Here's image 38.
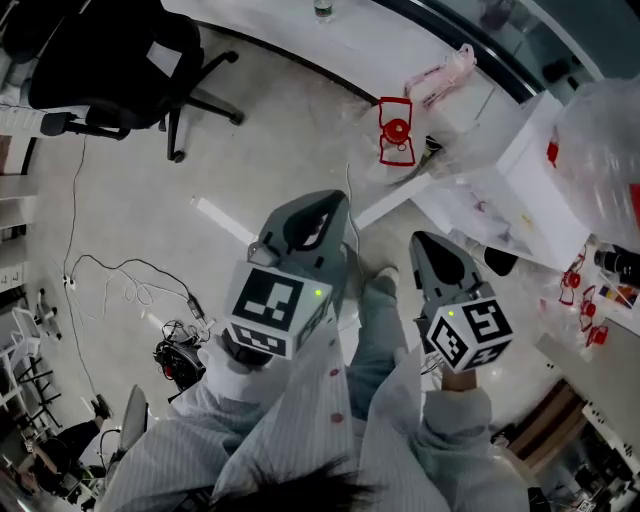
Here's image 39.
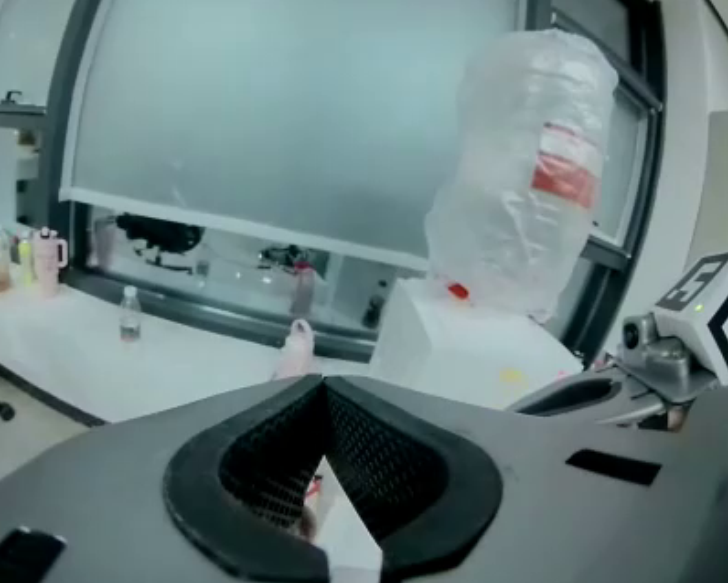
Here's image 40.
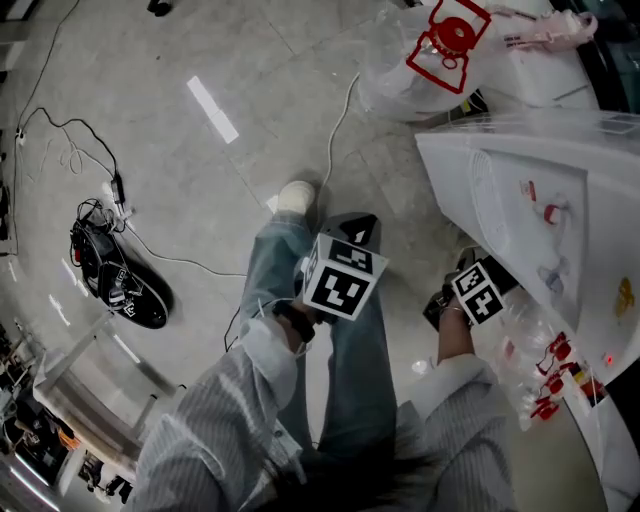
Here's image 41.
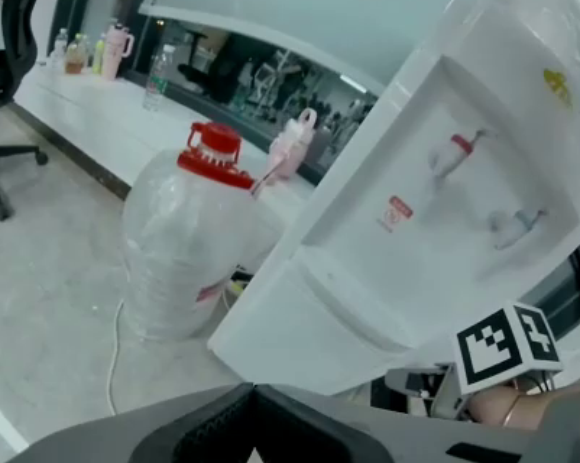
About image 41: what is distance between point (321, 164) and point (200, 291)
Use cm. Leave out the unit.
82.6

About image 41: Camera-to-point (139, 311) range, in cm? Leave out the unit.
41.2

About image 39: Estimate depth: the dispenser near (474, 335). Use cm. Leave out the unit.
41.1

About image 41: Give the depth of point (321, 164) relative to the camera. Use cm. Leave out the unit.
103.2

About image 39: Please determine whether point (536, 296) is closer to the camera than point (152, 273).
Yes

